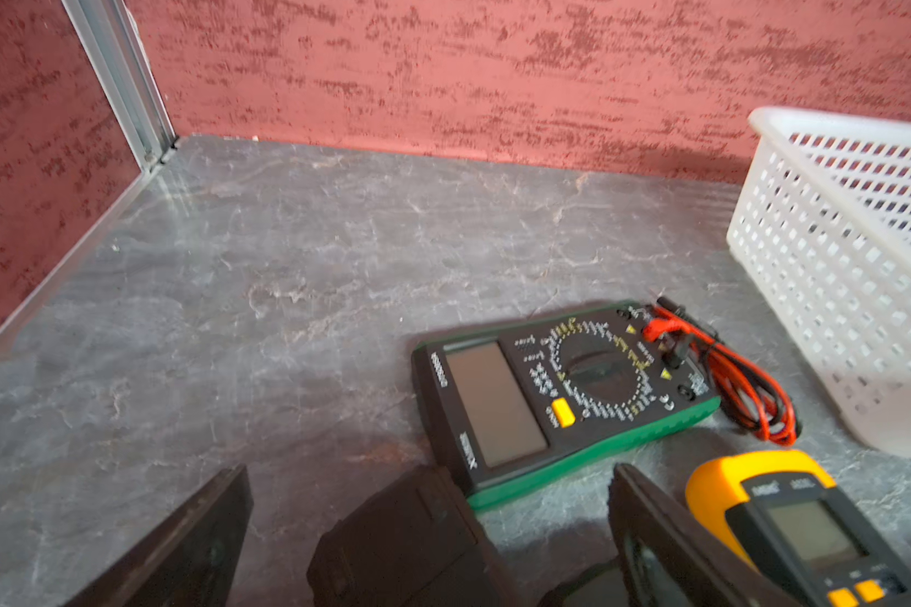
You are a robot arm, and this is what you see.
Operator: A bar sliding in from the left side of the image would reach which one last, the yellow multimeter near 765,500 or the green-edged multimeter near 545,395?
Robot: The yellow multimeter.
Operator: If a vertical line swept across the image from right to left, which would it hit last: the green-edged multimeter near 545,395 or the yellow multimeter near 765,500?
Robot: The green-edged multimeter.
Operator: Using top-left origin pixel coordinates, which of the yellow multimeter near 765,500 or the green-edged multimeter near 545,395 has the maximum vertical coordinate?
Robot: The yellow multimeter.
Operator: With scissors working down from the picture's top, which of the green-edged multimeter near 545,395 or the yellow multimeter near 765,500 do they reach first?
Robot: The green-edged multimeter.
